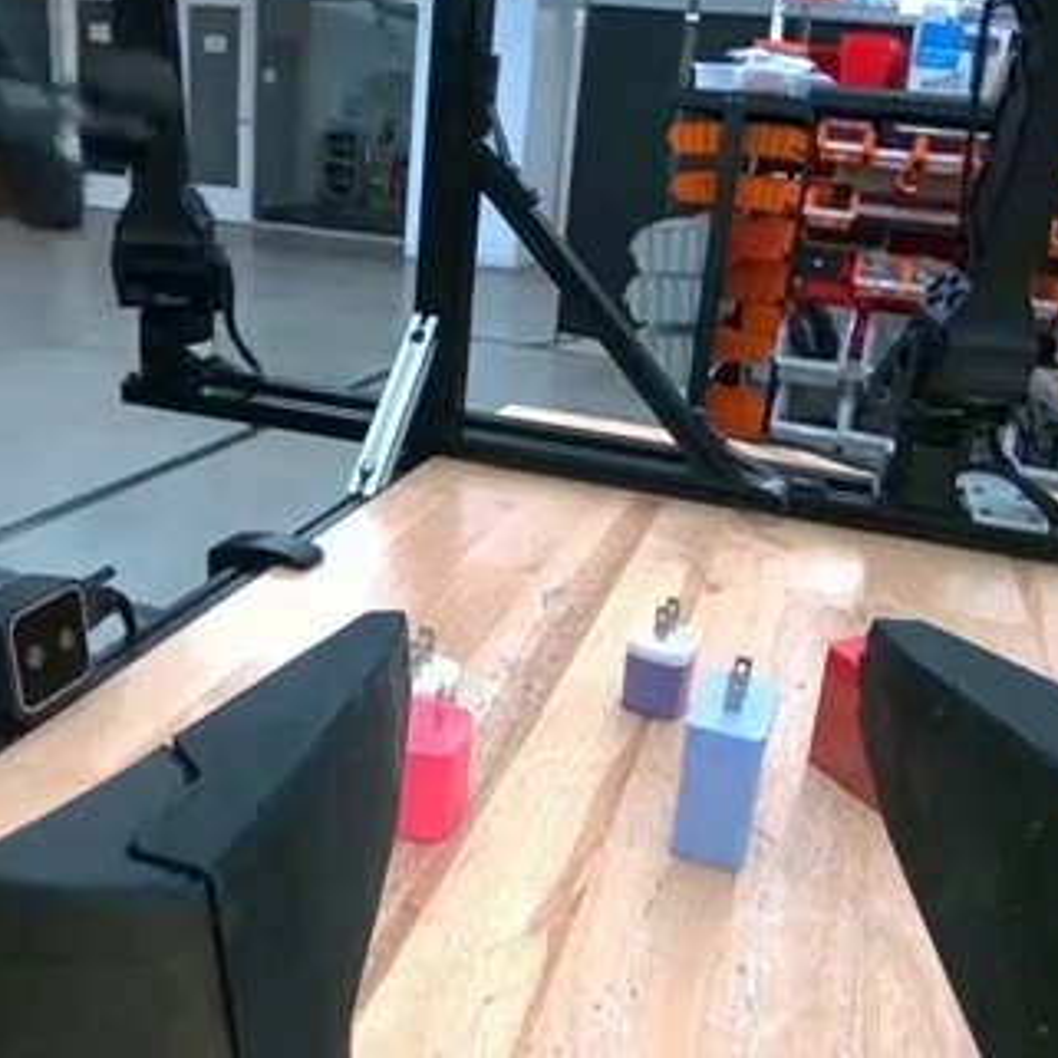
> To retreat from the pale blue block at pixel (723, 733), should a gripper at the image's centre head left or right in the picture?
left
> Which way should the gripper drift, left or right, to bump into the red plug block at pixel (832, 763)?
right
